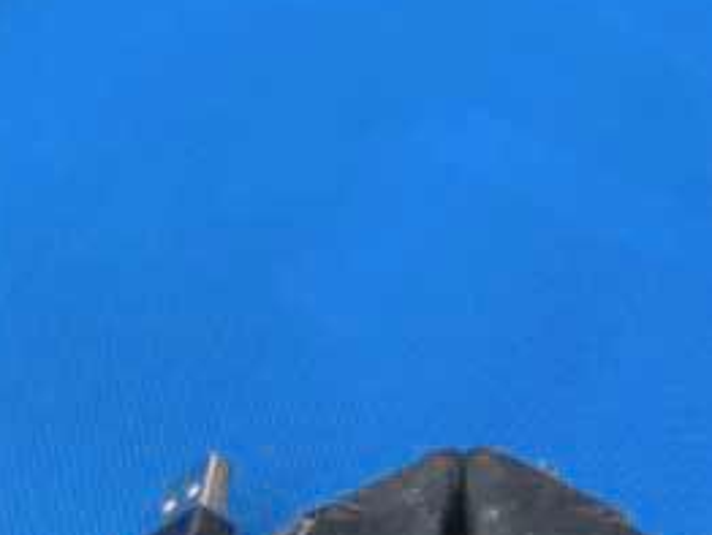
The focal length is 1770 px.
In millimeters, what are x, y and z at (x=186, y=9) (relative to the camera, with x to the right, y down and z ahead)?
(-34, -51, 362)

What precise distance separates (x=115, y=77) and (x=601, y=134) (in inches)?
3.80

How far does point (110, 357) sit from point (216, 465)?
1.23 inches

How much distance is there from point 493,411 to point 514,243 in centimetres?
4.3

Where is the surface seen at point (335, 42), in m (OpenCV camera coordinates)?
(-0.004, -0.045, 0.363)

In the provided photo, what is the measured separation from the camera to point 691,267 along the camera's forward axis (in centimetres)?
33.5

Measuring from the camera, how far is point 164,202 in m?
0.323

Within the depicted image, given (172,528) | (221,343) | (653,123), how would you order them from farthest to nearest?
(653,123)
(221,343)
(172,528)

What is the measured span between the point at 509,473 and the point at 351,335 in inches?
6.62

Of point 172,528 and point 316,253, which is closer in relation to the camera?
point 172,528

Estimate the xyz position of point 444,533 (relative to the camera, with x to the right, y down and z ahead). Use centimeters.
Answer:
(0.7, 2.1, 13.5)

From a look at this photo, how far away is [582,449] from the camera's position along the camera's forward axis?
298 mm

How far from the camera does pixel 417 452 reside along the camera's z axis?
0.955 ft

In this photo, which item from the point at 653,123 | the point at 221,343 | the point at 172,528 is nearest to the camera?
the point at 172,528

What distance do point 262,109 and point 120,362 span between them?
71mm

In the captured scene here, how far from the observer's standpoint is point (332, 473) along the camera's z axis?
28.5cm

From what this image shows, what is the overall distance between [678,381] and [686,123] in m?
0.073

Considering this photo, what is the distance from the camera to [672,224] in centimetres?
34.3

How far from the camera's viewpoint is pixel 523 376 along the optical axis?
308mm

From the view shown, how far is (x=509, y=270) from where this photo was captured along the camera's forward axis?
326 mm

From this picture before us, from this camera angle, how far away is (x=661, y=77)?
375 millimetres

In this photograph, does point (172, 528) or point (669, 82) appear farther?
point (669, 82)

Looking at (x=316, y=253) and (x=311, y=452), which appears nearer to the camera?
(x=311, y=452)
